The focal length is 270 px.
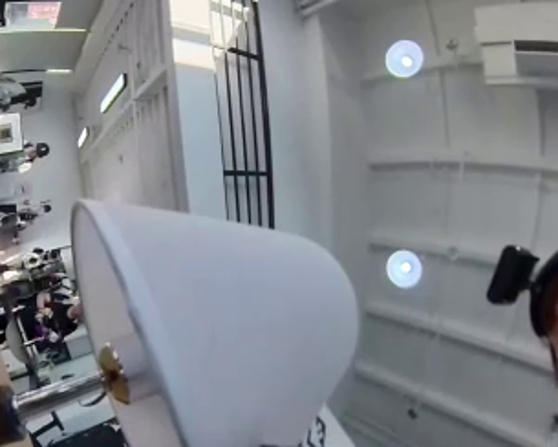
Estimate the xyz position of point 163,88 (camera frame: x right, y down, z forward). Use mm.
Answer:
(-1228, -1614, 3051)

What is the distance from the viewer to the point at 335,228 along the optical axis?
4554 millimetres

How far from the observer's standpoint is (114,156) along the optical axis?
412.9 cm

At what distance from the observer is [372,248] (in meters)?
4.961

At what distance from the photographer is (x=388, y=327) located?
454.5 centimetres

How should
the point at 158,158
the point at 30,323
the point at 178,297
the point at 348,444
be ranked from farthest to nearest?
the point at 158,158, the point at 348,444, the point at 30,323, the point at 178,297

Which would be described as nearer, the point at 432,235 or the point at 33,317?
the point at 33,317

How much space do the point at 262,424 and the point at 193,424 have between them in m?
0.033

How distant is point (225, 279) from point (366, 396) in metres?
5.682

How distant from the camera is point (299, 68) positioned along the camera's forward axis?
4.033 metres

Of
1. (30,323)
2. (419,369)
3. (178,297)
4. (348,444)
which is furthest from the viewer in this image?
(419,369)

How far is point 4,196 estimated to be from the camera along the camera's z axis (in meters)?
3.872

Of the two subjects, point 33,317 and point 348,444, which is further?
point 348,444

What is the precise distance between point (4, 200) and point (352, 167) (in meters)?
6.333

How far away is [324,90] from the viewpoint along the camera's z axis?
440.0 centimetres

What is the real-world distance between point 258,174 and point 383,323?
10.748 feet

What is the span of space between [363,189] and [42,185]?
6.031 metres

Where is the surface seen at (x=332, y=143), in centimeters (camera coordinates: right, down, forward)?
(81.0, -121.9, 444.6)

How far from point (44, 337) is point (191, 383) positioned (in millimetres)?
2935

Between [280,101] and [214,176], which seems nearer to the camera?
[214,176]

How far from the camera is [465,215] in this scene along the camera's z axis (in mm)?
4021

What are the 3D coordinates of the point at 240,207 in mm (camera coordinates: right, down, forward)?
(-453, -194, 3388)

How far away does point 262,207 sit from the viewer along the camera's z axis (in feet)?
11.885
